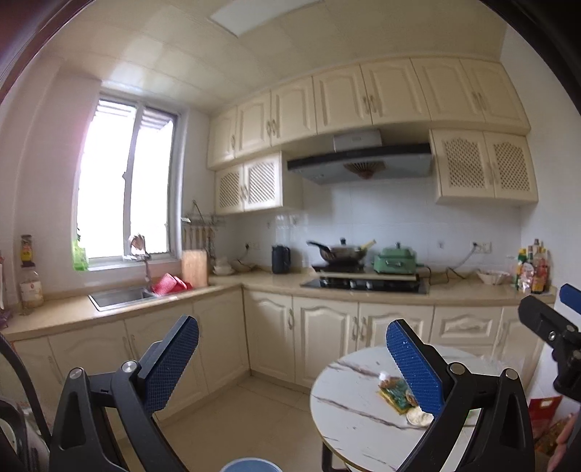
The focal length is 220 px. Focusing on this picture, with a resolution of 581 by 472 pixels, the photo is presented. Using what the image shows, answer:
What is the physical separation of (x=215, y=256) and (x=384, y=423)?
2.01 metres

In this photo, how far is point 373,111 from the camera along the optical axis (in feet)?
3.97

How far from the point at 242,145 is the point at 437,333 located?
1997 mm

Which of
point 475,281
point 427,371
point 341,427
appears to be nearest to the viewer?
point 427,371

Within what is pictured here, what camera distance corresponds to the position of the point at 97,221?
1241mm

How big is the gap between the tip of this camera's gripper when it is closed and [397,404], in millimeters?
405

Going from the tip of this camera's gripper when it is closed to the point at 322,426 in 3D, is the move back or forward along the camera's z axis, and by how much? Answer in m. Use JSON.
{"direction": "forward", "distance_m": 0.218}

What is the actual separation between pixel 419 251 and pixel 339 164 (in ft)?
2.91

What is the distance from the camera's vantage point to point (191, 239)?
1896 millimetres

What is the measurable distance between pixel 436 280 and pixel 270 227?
152.3cm

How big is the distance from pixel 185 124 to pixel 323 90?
1324mm

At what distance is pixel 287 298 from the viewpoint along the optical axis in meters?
1.45

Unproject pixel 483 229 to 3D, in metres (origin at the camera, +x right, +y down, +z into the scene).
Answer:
(1.452, -0.187, 1.291)

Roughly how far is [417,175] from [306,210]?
39.39 inches

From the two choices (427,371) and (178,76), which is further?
(178,76)

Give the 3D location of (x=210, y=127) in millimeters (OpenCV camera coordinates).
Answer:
(-853, -1314, 2016)

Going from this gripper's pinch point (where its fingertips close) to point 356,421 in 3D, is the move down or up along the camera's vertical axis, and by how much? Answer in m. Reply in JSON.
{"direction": "down", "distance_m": 0.292}

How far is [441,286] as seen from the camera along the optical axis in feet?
3.89

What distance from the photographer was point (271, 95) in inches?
63.97

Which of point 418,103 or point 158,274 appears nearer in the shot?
point 418,103

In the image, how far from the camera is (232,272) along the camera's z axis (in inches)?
77.88

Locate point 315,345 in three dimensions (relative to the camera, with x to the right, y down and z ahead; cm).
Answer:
(14.1, 57.4, 136.8)

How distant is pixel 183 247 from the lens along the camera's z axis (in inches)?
71.80

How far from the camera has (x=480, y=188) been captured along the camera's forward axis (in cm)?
103.6

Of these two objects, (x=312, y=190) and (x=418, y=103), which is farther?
(x=312, y=190)

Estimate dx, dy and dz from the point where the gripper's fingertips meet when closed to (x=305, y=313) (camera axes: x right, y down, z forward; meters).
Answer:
(0.078, 0.334, 1.261)

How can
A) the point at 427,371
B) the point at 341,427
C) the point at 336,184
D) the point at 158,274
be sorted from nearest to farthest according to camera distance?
the point at 427,371 → the point at 341,427 → the point at 158,274 → the point at 336,184
